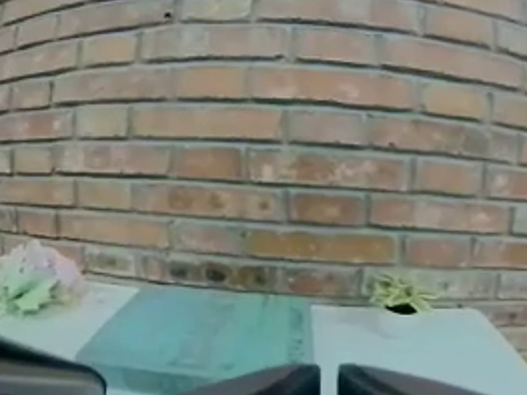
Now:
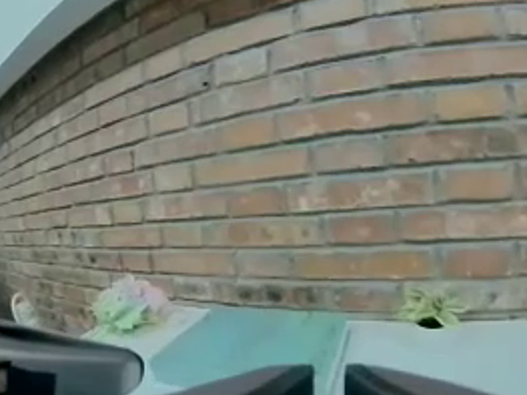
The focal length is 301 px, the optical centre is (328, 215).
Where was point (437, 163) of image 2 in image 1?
[415, 152]
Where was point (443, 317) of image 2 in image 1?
[417, 303]
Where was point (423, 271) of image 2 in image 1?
[385, 257]
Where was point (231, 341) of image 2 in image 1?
[180, 330]
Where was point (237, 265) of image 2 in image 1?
[172, 236]
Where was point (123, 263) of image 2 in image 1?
[20, 224]
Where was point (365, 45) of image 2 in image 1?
[366, 18]
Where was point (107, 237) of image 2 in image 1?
[3, 189]
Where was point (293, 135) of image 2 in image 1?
[267, 94]
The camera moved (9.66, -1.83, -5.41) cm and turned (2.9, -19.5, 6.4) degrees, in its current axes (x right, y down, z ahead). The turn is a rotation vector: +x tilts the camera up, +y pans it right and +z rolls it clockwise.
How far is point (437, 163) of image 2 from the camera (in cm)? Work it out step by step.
Match in image 1: (415, 152)
Lens distortion: small
Corrected for the turn = (415, 152) rotated by (-2.9, 19.5, -6.4) degrees = (533, 141)
Disparity in x = 533 - 437 = 96 px
Pixels from centre = 533 - 328 = 205 px
Depth = (focal length * move right - pixels from centre * move ahead) / disparity = (301 * 9.66 - 205 * (-5.41)) / 96 = (2907.66 - (-1109.05)) / 96 = 4016.71 / 96 = 41.8 cm
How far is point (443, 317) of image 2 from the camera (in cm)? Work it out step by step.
Match in image 1: (417, 303)
Lens distortion: too large to triangulate
Depth by eye ≈ 36.4 cm
